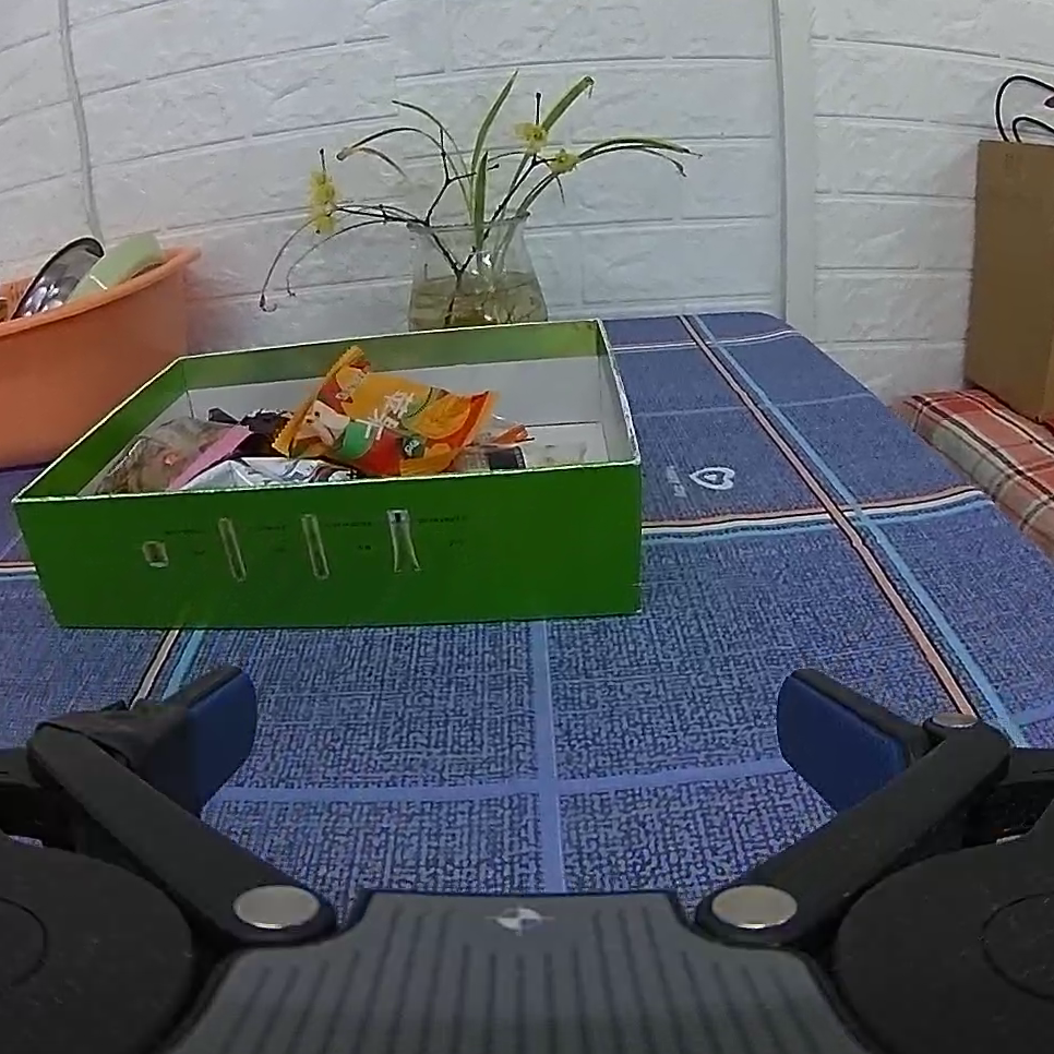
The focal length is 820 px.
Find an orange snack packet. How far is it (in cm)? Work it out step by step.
Location: (383, 424)
Edges: (310, 397), (463, 450)
Apparent size = √((463 − 310)² + (450 − 397)²) = 162 px
Real size ≈ 8.0 cm
Distance from the camera = focal length × real size / apparent size = 820 × 8.0 / 162 = 40.5 cm
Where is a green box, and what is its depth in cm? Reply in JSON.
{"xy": [540, 542], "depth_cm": 31.6}
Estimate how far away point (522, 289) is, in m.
0.618
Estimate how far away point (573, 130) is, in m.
0.684
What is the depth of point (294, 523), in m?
0.314
